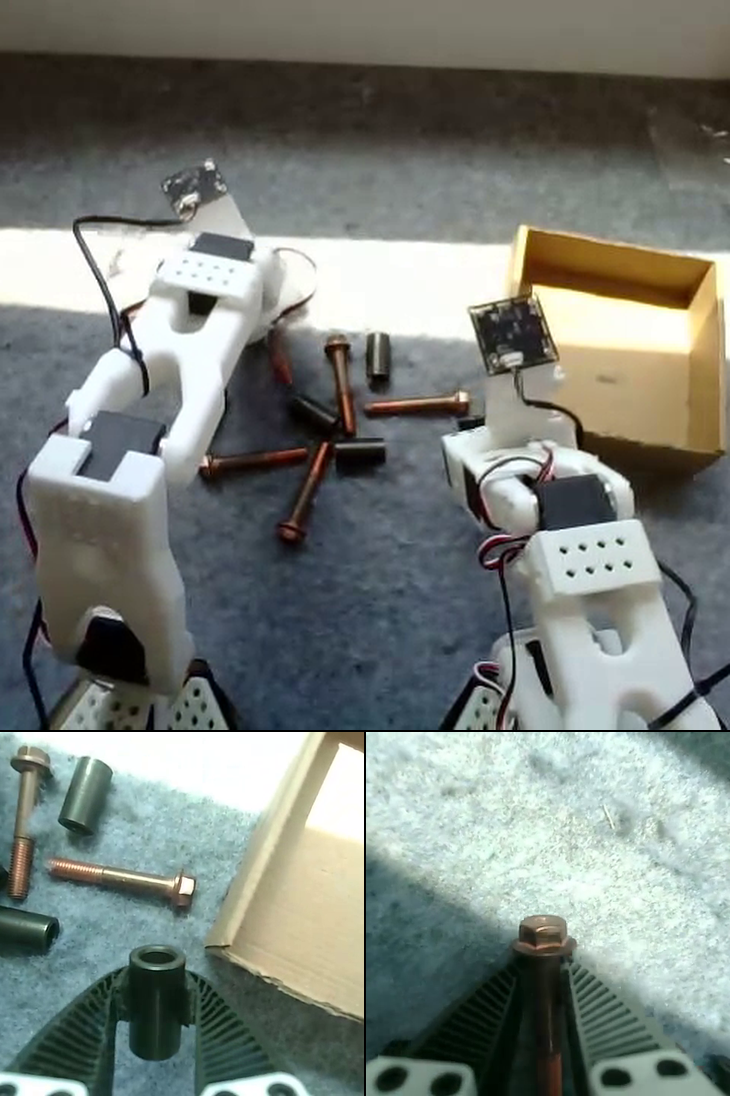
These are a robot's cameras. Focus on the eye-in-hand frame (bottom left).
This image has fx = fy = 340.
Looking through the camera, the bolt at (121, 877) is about 0.17 m away.
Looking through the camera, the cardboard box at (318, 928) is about 0.17 m away.
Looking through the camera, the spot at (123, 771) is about 0.18 m away.
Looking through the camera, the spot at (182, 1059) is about 0.16 m away.
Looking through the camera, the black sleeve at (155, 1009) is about 0.11 m away.
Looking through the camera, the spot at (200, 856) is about 0.18 m away.
